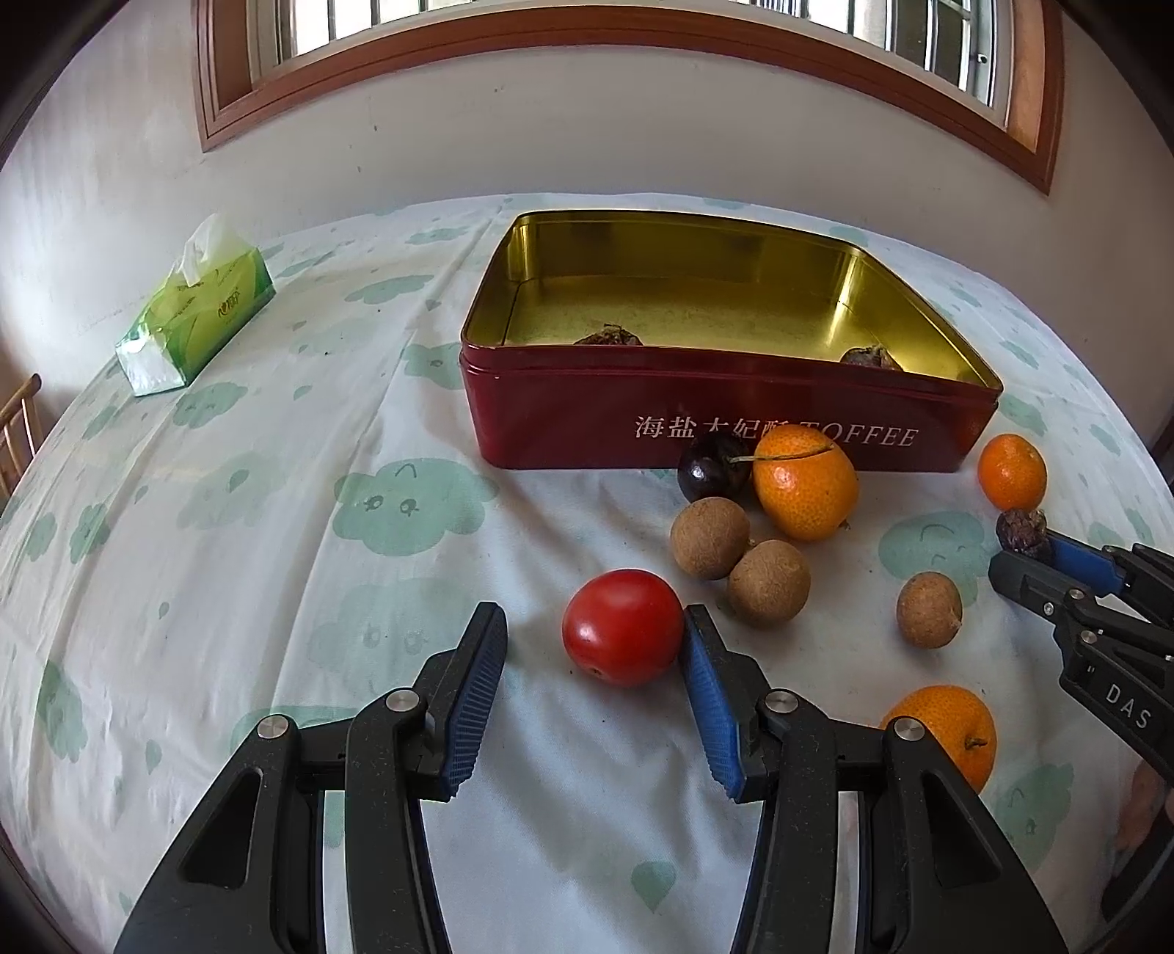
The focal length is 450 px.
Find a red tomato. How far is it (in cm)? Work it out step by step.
Pixel: (625, 621)
Opposite edges: (574, 597), (676, 654)
Apparent size = sqrt((676 - 574)**2 + (654 - 597)**2) = 117 px
Real size ~ 2.9 cm
Depth = focal length * real size / apparent size = 450 * 2.9 / 117 = 11.2 cm
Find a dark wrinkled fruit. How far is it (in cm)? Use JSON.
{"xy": [706, 472], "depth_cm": 14.1}
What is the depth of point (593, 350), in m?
0.131
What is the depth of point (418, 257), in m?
0.324
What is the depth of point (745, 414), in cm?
14.8
